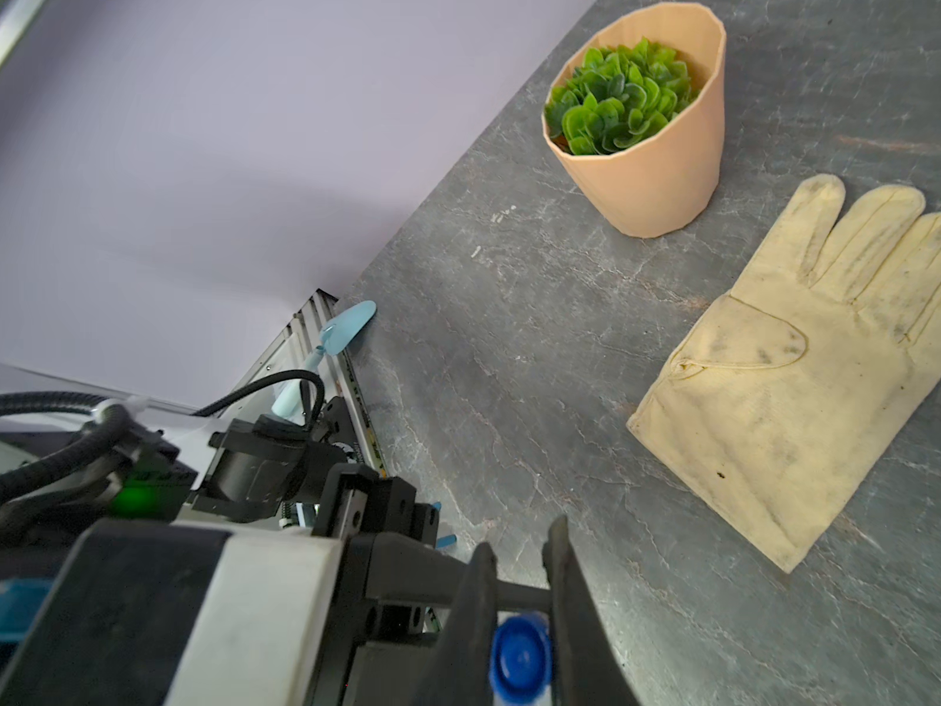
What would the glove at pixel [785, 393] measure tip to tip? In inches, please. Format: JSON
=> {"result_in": 9.1}
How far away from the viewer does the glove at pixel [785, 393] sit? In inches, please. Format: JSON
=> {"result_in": 10.9}
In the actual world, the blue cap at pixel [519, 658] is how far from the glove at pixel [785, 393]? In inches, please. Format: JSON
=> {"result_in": 10.7}
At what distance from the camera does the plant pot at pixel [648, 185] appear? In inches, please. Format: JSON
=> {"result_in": 11.8}
